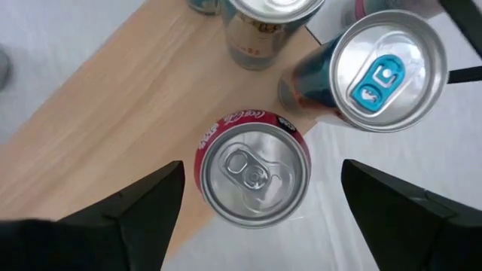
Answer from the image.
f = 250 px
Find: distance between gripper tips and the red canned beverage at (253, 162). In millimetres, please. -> 14 millimetres
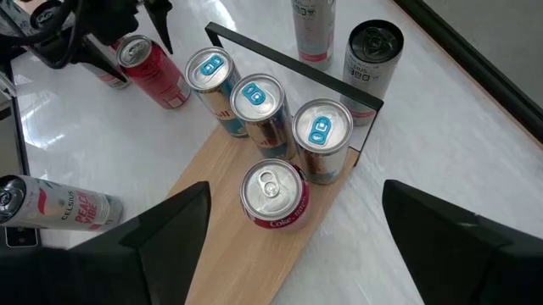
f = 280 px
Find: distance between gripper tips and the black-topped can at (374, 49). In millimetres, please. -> 234 millimetres
